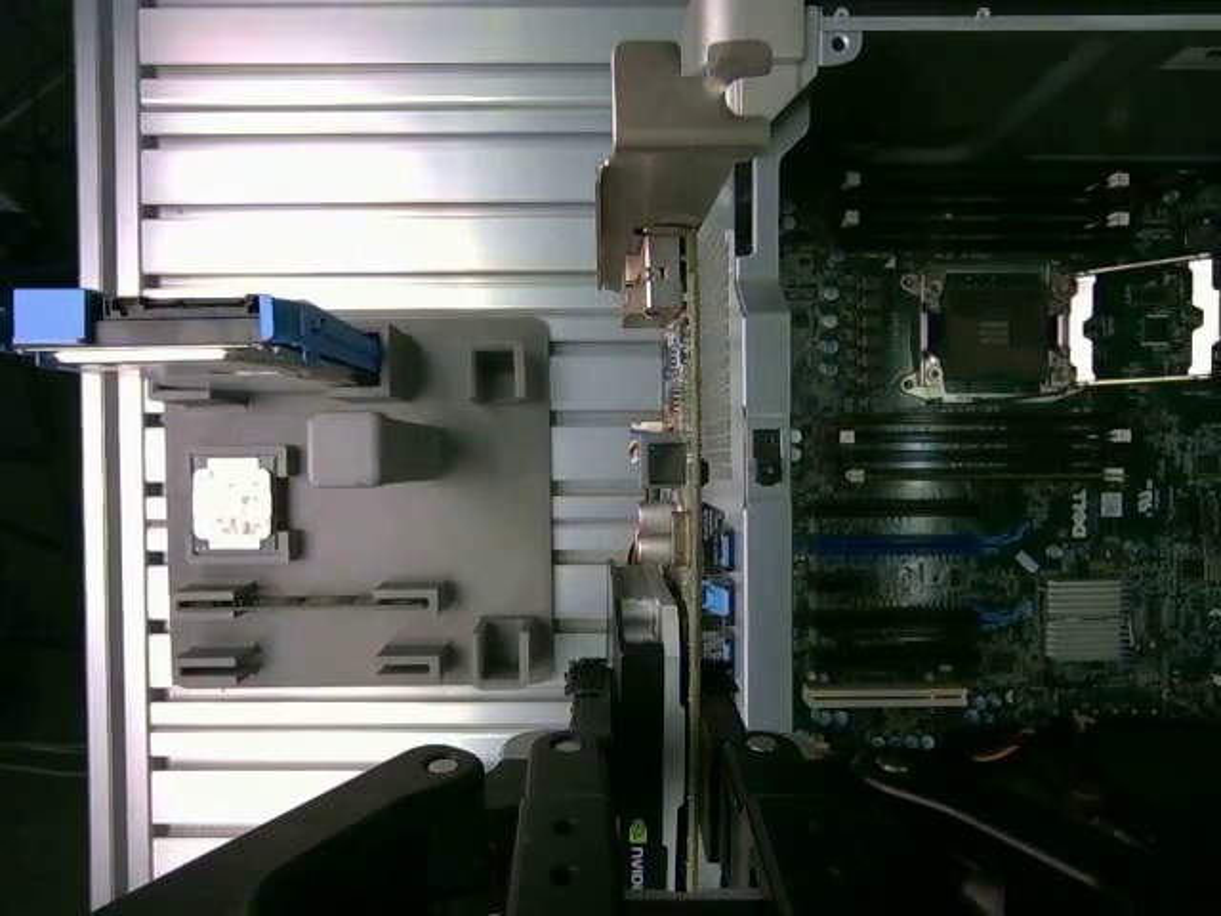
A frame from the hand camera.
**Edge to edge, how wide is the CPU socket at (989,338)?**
3.2 in

